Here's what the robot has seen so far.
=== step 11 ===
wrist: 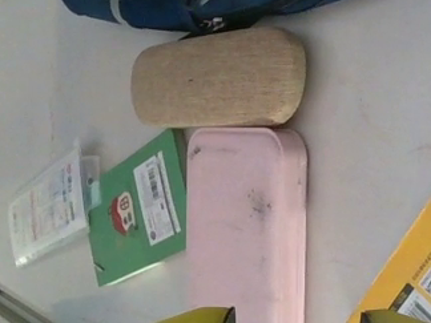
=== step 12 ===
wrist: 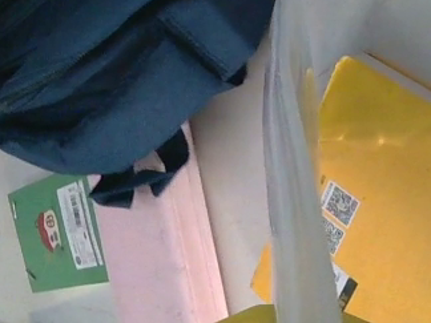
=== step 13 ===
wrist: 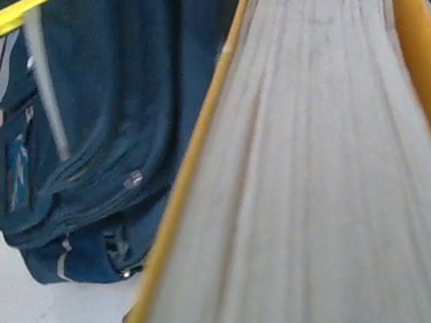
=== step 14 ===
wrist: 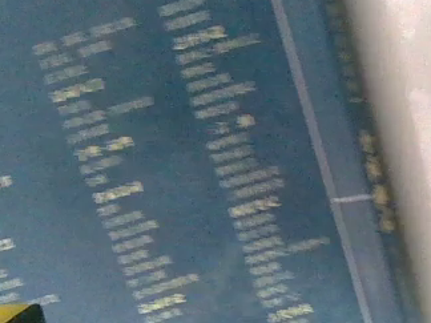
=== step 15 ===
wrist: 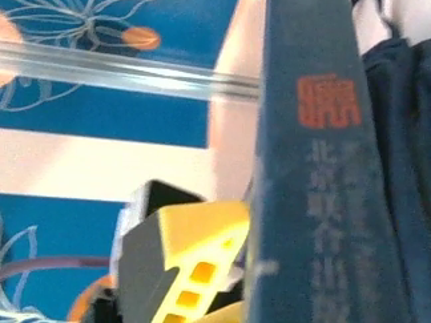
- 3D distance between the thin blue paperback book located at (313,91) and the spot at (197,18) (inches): 31.0
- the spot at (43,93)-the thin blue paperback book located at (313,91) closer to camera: thin blue paperback book located at (313,91)
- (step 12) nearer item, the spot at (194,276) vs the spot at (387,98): spot at (387,98)
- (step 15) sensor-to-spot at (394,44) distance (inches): 17.2
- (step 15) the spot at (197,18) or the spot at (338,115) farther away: spot at (197,18)
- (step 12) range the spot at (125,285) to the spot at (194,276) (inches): 2.5
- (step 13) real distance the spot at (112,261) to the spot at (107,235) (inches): 0.9
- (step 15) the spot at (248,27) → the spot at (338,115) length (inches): 31.6
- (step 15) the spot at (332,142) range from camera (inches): 2.3
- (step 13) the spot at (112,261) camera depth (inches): 18.2
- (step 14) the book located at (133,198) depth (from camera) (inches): 4.8
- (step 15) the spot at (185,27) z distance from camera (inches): 33.3
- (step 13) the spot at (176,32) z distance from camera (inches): 13.5
